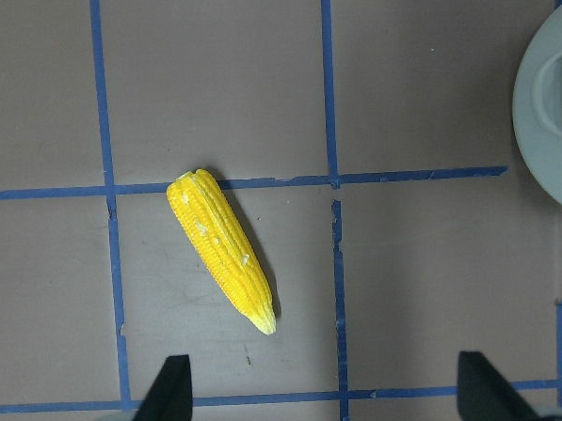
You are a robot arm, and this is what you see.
<question>From the camera, how far is the corn at pixel column 223, row 252 (cm)? Roughly is fine. Number only.</question>
<answer>42</answer>
<question>how far between the corn at pixel column 223, row 252 and the surface at column 544, row 411
(Unit: cm) Roughly is fine. Number only.</question>
<answer>39</answer>
<question>Measure the surface at column 450, row 83 to the surface at column 114, row 136, straight line. (Unit: cm) Roughly is fine. Number only.</question>
<answer>36</answer>
<question>what is distance of the surface at column 28, row 387 to the camera
(Unit: cm) Roughly is fine. Number only.</question>
<answer>49</answer>
<question>Range to the surface at column 0, row 238 (cm)? Roughly is fine. Number only.</question>
<answer>47</answer>
